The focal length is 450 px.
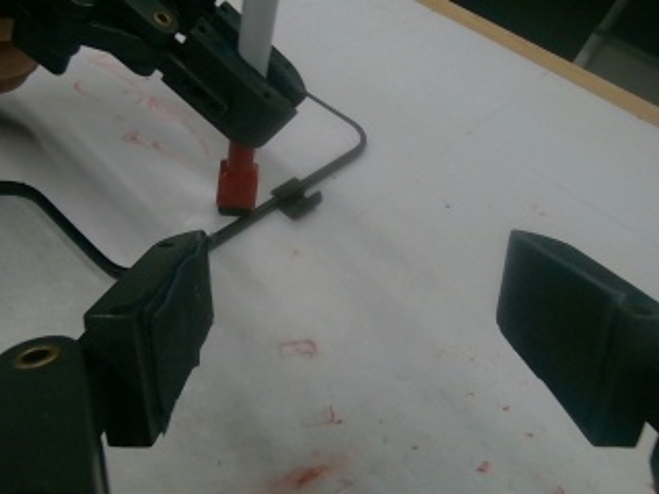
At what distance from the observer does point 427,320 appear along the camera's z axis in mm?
188

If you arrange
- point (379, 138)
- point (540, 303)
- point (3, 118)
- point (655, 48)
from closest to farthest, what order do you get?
point (540, 303) → point (3, 118) → point (379, 138) → point (655, 48)

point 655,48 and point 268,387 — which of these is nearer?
point 268,387

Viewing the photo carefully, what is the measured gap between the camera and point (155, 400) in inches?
2.77

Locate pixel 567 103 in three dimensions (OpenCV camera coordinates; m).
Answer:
(0.184, -0.111, 0.347)

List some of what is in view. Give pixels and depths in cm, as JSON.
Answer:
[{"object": "small black clip", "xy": [297, 200], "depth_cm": 21.3}]

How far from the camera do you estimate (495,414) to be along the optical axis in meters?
0.167

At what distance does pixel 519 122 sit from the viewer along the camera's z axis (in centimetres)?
31.4

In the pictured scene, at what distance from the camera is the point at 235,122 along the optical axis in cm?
14.9

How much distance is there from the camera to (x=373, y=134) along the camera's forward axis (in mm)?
267

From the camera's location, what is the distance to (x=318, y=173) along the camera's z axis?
22.9 cm

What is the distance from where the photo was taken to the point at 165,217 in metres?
0.191

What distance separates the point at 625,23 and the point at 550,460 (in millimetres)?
1653

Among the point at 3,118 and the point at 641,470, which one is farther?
the point at 3,118

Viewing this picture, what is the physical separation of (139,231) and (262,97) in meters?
0.081

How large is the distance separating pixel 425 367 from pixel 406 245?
62 mm

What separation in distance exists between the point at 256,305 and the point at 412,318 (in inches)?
2.55

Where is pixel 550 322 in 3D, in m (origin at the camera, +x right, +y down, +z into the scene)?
(0.043, 0.015, 0.087)
